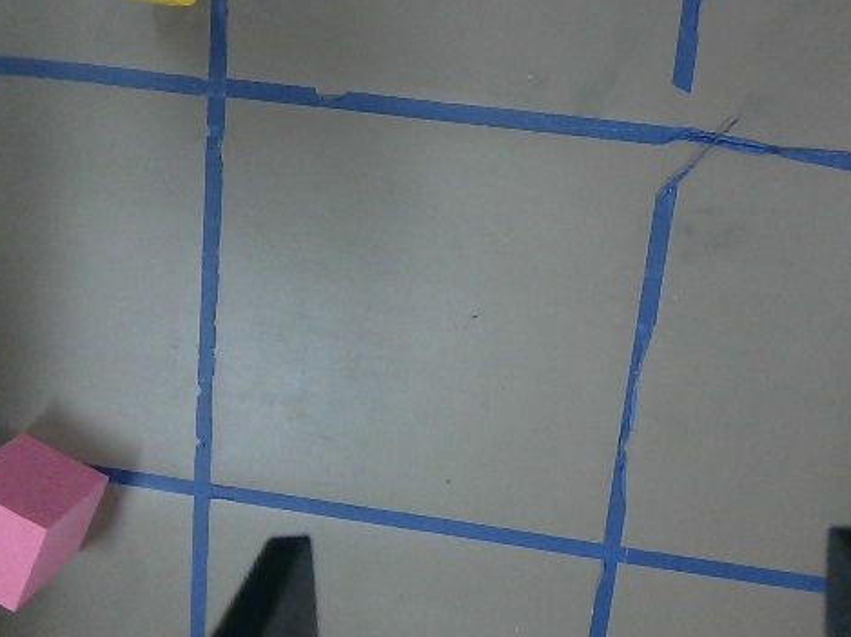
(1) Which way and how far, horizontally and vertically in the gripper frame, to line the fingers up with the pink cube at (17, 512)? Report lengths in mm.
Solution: left 273 mm, down 113 mm
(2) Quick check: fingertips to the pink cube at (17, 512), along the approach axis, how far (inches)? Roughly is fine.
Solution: 11 in
